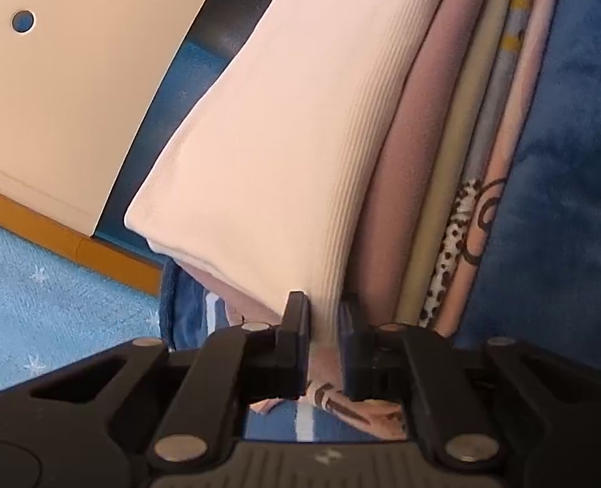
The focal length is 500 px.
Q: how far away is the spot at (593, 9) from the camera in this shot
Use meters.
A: Depth: 0.166 m.
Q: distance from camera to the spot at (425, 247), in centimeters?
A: Somewhere near 17.6 cm.
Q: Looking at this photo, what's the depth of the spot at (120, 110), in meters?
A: Somewhere near 0.533 m.
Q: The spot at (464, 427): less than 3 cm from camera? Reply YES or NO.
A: NO
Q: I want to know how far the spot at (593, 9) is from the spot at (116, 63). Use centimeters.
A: About 50.9 cm apart.
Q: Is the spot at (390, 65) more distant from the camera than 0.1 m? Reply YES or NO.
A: YES
